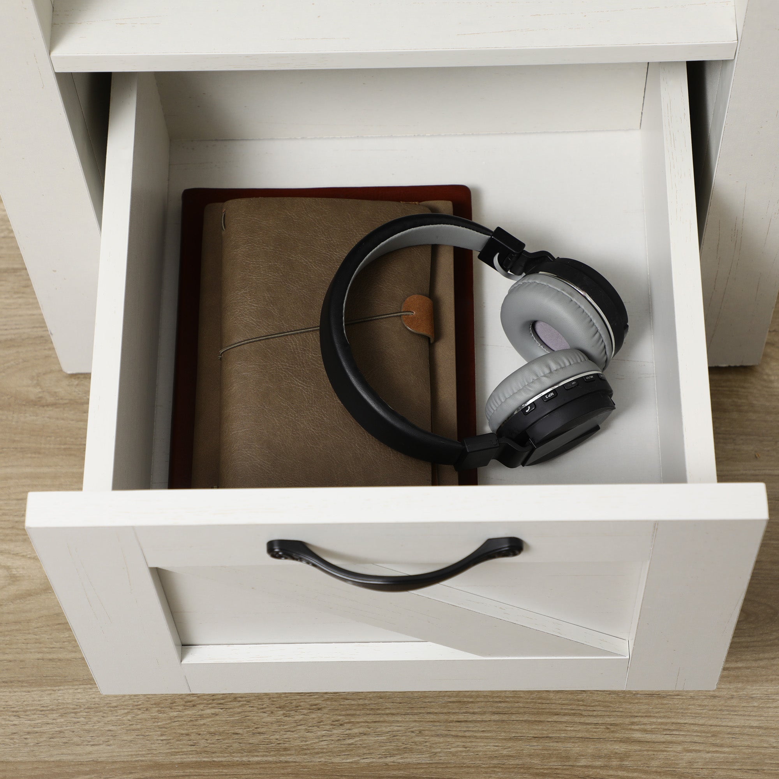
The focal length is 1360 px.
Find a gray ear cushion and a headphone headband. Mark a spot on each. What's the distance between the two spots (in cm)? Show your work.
Gray ear cushion: at (534, 382), depth ≈ 76.5 cm
Headphone headband: at (345, 358), depth ≈ 75.6 cm
Offset in the image plane ≈ 10.7 cm
Depth offset = 76.5 - 75.6 = 0.9 cm
Straight-line distance = √(offset in the image plane² + depth offset²) = √(10.7² + 0.9²) = 10.7 cm
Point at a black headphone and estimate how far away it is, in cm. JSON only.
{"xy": [534, 328], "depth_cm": 83.0}
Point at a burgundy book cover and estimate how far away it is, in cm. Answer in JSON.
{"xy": [194, 296], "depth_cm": 88.1}
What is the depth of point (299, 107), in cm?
90.4
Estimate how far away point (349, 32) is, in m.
0.772
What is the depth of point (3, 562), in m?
0.985
